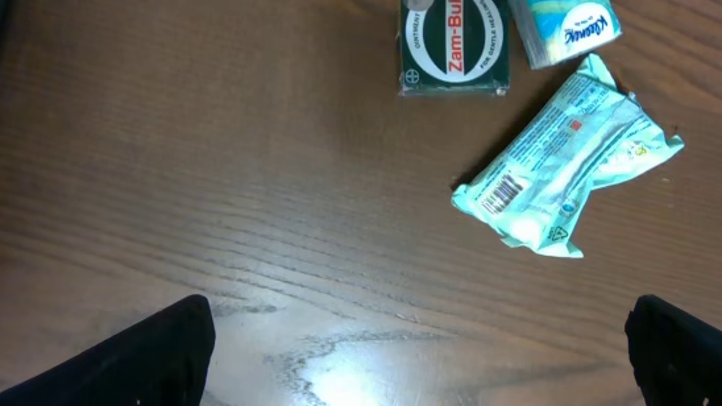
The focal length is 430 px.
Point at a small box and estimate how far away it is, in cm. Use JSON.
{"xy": [455, 9], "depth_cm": 23.7}
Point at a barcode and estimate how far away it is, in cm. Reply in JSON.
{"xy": [507, 189], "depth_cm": 24.4}
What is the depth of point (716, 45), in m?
0.288
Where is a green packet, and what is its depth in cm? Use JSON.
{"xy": [592, 141], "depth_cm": 24.1}
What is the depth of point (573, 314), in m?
0.280
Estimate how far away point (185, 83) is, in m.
0.242
